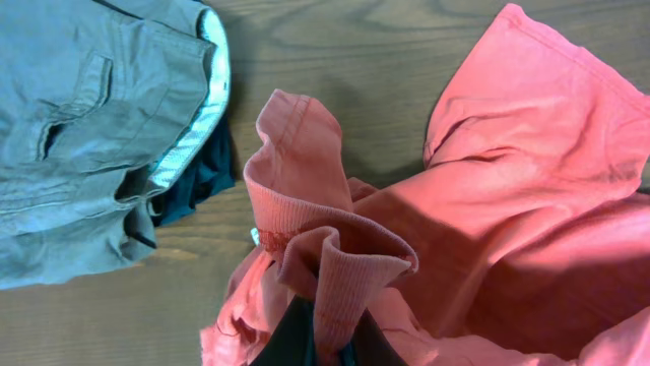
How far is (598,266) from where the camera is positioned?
290mm

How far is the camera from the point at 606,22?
1.148 feet

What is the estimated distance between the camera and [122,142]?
0.872 feet

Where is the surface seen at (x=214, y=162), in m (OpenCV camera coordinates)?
(-0.111, -0.021, 0.323)

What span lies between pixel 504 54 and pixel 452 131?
108 millimetres

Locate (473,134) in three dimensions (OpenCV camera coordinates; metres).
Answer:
(0.145, -0.049, 0.329)

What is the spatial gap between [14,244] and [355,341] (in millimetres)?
302

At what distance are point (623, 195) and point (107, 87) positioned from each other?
48.5 centimetres

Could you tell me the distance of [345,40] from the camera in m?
0.379

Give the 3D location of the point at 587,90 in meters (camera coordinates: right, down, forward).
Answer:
(0.264, -0.094, 0.333)

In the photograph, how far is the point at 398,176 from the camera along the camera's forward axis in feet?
1.094

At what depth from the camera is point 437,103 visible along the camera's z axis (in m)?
0.349

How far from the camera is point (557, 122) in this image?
0.328 metres

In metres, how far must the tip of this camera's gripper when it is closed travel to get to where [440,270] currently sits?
0.226

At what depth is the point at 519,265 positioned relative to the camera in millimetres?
293

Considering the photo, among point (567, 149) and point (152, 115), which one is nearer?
point (152, 115)

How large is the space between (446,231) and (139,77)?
312 millimetres

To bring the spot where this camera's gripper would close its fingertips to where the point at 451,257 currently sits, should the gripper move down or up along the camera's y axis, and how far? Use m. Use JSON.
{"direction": "down", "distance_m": 0.033}

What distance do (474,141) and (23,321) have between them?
497mm

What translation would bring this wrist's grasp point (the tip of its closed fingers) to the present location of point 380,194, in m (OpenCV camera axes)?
(0.048, -0.024, 0.202)

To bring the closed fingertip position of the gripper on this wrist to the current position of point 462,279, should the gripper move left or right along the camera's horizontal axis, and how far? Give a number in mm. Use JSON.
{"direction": "right", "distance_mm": 119}

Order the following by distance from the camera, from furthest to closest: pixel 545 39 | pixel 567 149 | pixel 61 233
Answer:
pixel 545 39 → pixel 567 149 → pixel 61 233

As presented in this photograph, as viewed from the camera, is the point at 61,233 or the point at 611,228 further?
the point at 611,228

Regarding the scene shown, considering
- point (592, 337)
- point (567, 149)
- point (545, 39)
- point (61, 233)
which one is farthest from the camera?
point (545, 39)

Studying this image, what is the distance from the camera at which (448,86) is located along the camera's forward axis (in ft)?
1.149

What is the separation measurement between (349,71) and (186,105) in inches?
6.97

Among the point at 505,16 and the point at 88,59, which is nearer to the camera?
the point at 88,59
